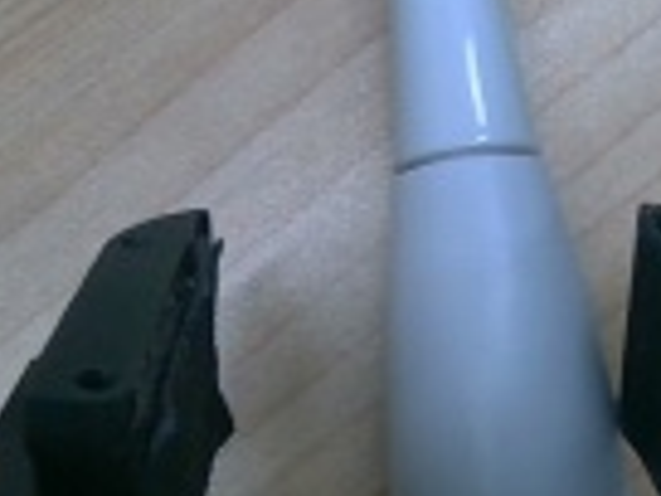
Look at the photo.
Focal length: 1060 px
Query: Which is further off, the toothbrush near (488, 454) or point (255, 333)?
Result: Point (255, 333) is further away.
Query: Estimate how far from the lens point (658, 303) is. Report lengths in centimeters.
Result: The camera is 8.9 centimeters from point (658, 303).
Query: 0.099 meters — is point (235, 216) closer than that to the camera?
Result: Nope.
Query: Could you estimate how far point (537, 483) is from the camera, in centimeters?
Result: The camera is 8.7 centimeters from point (537, 483).
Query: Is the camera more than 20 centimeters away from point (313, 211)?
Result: Nope.
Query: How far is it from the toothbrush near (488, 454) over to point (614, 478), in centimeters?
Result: I'd say 1.2 centimeters.
